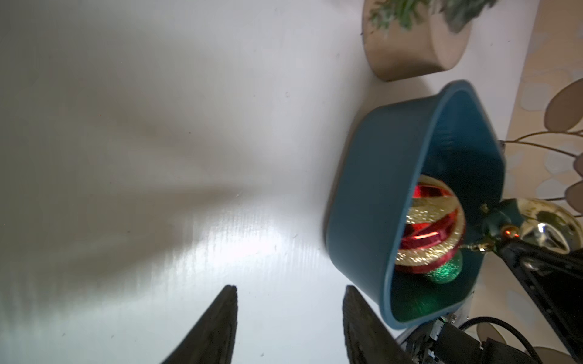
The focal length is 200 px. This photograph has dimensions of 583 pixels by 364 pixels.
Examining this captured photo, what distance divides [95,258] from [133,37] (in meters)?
0.093

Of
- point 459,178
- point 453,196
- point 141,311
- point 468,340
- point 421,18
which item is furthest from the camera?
point 468,340

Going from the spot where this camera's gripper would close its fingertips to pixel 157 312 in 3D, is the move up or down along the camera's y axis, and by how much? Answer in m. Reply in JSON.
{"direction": "down", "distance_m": 0.017}

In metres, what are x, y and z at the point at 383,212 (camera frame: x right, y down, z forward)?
(0.057, 0.018, 0.125)

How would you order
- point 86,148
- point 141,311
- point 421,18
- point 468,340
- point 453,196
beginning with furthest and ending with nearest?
point 468,340
point 453,196
point 421,18
point 141,311
point 86,148

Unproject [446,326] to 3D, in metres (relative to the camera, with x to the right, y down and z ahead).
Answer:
(0.288, 0.251, 0.375)

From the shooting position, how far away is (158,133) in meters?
0.096

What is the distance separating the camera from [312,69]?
136 millimetres

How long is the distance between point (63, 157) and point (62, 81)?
0.089 ft

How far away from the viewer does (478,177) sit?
0.861 ft

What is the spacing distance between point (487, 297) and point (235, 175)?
2.588 ft

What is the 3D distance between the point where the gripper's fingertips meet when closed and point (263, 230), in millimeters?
52

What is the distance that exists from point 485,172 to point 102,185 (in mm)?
362

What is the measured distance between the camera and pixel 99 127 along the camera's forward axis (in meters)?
0.085

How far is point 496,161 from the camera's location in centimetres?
22.9

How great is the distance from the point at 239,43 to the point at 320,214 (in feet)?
0.405

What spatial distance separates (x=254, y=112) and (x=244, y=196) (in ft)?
0.159

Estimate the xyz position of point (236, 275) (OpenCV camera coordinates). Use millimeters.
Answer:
(-36, 59, 135)

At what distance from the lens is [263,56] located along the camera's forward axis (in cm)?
11.6

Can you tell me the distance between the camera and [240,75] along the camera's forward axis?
0.111 m

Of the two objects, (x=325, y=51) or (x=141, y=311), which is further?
(x=325, y=51)

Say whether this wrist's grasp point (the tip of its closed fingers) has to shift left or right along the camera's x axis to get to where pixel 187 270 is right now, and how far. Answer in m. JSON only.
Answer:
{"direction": "left", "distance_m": 0.060}

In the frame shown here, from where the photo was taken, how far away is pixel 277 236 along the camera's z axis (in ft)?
0.486

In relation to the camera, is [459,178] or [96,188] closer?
[96,188]

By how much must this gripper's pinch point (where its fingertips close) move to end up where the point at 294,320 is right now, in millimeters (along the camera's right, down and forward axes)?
(3, 61, 78)

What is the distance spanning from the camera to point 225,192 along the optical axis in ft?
0.395

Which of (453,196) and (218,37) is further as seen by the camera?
(453,196)
